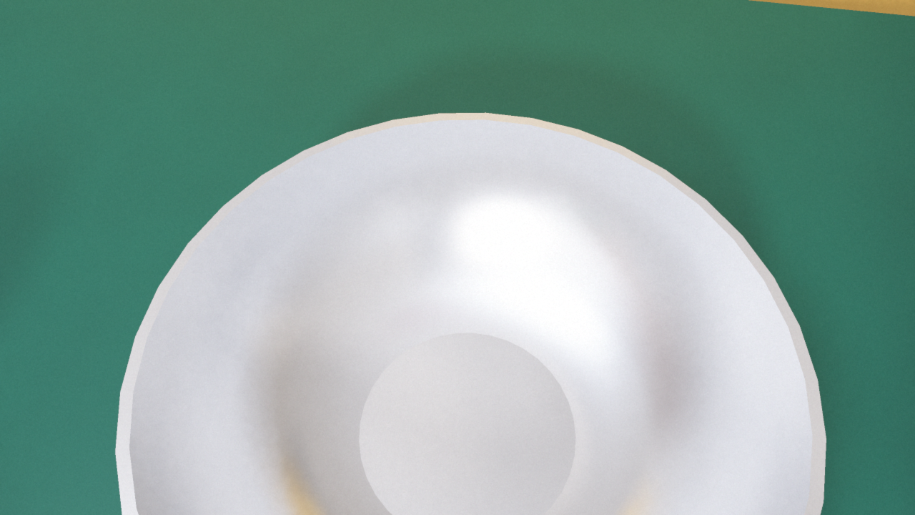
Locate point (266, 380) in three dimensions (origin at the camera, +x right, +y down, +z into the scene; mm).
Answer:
(-56, 36, 200)

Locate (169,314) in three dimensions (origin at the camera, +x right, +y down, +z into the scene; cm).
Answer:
(-7.4, 1.5, 17.4)

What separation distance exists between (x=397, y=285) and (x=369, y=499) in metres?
0.068

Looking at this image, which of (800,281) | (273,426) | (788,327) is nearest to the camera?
(788,327)

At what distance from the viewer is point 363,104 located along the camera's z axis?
28.8cm

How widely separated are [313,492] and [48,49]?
9.67 inches

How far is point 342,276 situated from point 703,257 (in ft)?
0.363

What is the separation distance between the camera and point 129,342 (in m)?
0.227

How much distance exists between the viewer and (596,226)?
21.5 centimetres

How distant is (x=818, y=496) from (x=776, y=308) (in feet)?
0.152

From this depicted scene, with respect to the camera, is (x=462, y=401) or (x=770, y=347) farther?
(x=462, y=401)

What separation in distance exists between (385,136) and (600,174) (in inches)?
2.62

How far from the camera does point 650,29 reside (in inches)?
12.41

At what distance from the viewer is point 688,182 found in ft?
0.869

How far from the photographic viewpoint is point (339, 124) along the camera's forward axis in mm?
282

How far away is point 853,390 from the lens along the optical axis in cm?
21.8

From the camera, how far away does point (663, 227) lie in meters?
0.201

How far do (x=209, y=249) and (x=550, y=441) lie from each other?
0.114m

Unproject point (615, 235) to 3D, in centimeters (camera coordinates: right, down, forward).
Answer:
(5.0, -0.7, 21.2)

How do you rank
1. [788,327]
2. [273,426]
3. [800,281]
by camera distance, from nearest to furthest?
[788,327] → [273,426] → [800,281]

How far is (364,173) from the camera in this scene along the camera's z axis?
0.695ft

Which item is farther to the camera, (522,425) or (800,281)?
(800,281)
